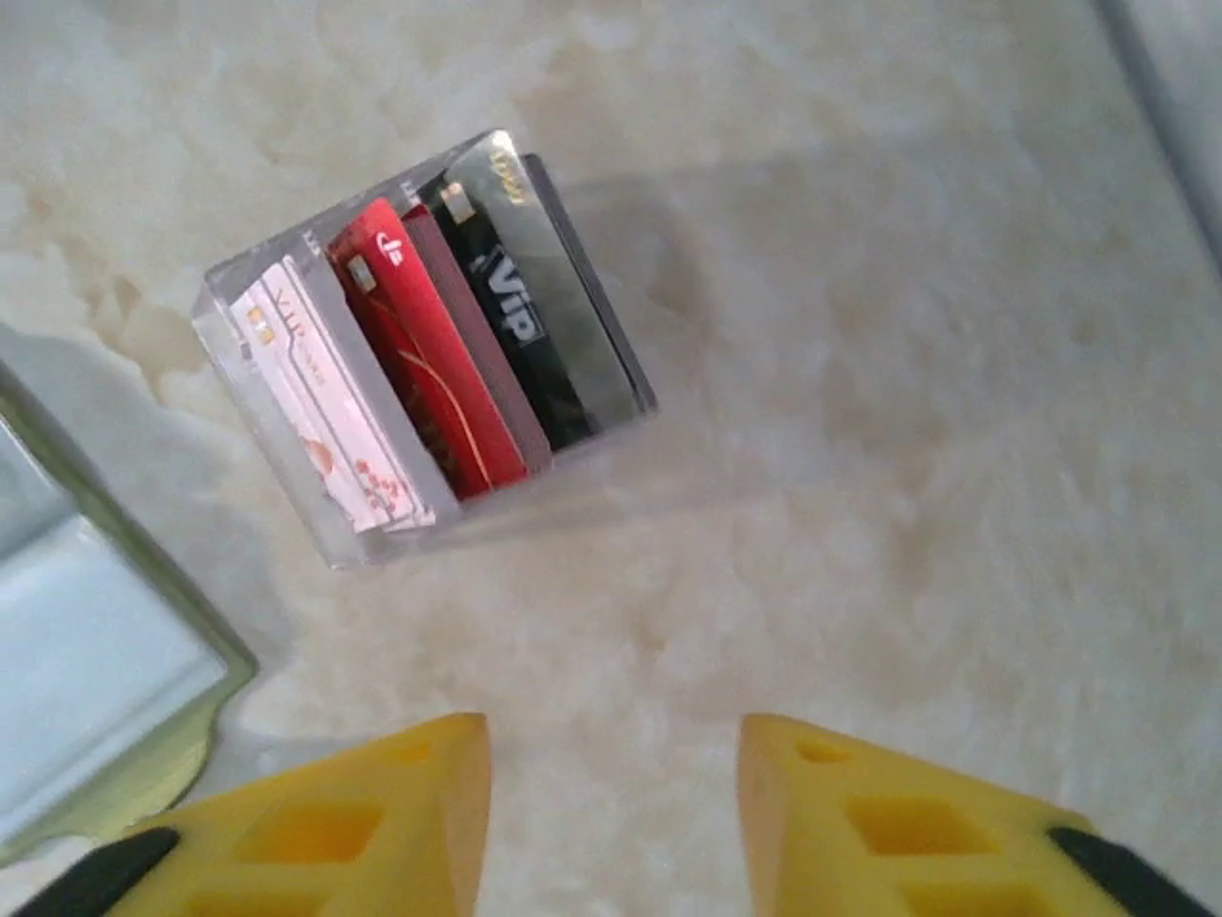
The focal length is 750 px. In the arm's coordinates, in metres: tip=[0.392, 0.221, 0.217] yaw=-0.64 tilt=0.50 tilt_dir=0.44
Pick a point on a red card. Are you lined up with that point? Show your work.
Red card: at (430, 373)
Spot straight below the gripper: (482, 550)
Gap right in the picture ~ -0.020 m
Gap up in the picture ~ 0.062 m
Picture right, in the arm's axes = (cos(yaw), sin(yaw)) = (cos(-0.64), sin(-0.64)) = (0.802, -0.597)
Picture up, in the arm's axes = (-sin(yaw), cos(yaw)) = (0.597, 0.802)
Move = gap right * picture right + gap up * picture up = -0.020 * (0.802, -0.597) + 0.062 * (0.597, 0.802) = (0.021, 0.062) m
Goal = tip + move = (0.392, 0.221) + (0.021, 0.062) = (0.413, 0.283) m
Length of the move = sqrt(0.021**2 + 0.062**2) = 0.065 m
Lined up (within 0.02 m)? 0.065 >= 0.02, so no
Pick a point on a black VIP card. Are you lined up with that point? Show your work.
Black VIP card: at (526, 325)
Spot straight below the gripper: (482, 550)
Gap right in the picture ~ 0.009 m
Gap up in the picture ~ 0.077 m
Picture right, in the arm's axes = (cos(yaw), sin(yaw)) = (cos(-0.64), sin(-0.64)) = (0.802, -0.597)
Picture up, in the arm's axes = (-sin(yaw), cos(yaw)) = (0.597, 0.802)
Move = gap right * picture right + gap up * picture up = 0.009 * (0.802, -0.597) + 0.077 * (0.597, 0.802) = (0.053, 0.056) m
Goal = tip + move = (0.392, 0.221) + (0.053, 0.056) = (0.445, 0.277) m
Length of the move = sqrt(0.053**2 + 0.056**2) = 0.077 m
Lined up (within 0.02 m)? 0.077 >= 0.02, so no
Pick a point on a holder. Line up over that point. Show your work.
Holder: at (86, 660)
Spot straight below the gripper: (482, 550)
Gap right in the picture ~ -0.138 m
Gap up in the picture ~ -0.034 m
Picture right, in the arm's axes = (cos(yaw), sin(yaw)) = (cos(-0.64), sin(-0.64)) = (0.802, -0.597)
Picture up, in the arm's axes = (-sin(yaw), cos(yaw)) = (0.597, 0.802)
Move = gap right * picture right + gap up * picture up = -0.138 * (0.802, -0.597) + (-0.034) * (0.597, 0.802) = (-0.131, 0.055) m
Goal = tip + move = (0.392, 0.221) + (-0.131, 0.055) = (0.261, 0.276) m
Length of the move = sqrt((-0.131)**2 + 0.055**2) = 0.142 m
Lined up before moving (within 0.02 m)? 0.142 >= 0.02, so no
